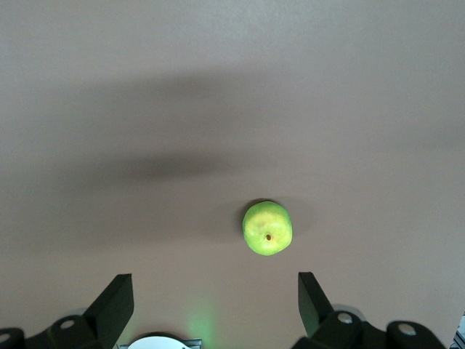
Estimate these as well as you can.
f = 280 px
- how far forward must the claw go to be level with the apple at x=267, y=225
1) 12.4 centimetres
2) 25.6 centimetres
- 2)
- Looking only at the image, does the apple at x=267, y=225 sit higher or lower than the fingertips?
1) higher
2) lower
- 1)
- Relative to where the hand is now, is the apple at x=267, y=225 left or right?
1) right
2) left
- 1)
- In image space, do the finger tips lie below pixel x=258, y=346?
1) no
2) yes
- 1)
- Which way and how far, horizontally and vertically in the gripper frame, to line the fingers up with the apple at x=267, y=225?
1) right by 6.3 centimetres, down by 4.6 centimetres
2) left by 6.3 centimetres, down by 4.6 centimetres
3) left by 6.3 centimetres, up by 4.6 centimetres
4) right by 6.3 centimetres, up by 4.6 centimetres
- 1)
